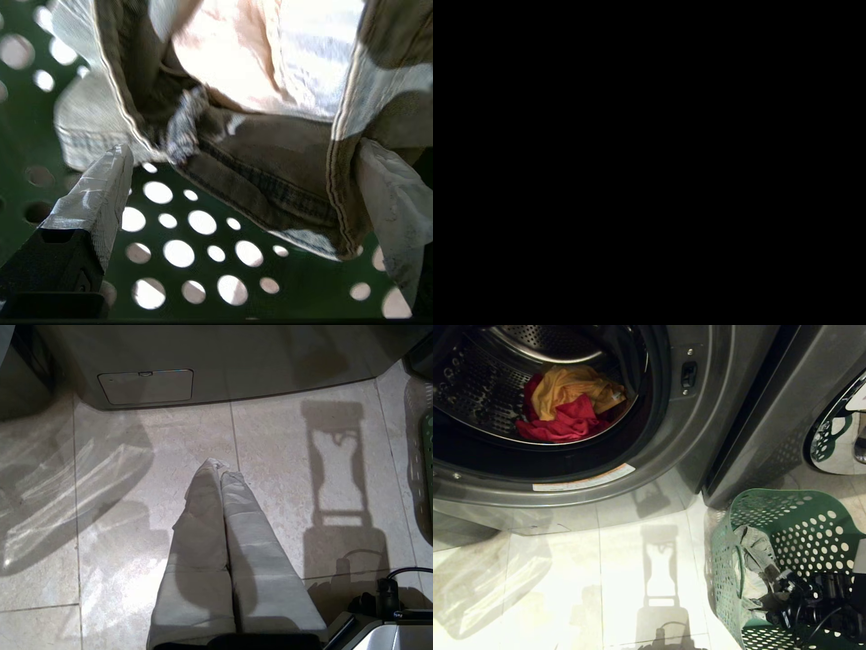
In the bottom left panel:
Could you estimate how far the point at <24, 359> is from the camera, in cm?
approximately 51.2 centimeters
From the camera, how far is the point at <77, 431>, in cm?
approximately 64.2 centimeters
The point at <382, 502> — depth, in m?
approximately 0.681 meters
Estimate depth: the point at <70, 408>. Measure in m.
approximately 0.650 meters
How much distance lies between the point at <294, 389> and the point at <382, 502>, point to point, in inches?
approximately 11.6 inches
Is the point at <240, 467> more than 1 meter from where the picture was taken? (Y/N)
N
